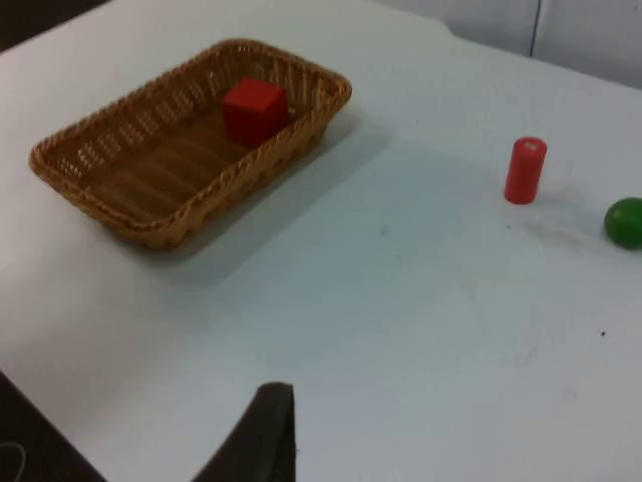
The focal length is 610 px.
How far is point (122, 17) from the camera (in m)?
0.920
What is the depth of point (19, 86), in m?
0.796
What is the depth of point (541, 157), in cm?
54.5
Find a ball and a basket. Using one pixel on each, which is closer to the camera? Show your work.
Ball: at (627, 222), depth ≈ 51.6 cm
Basket: at (252, 166), depth ≈ 56.8 cm
Comparison: 51.6 < 56.8
Closer to the camera: ball
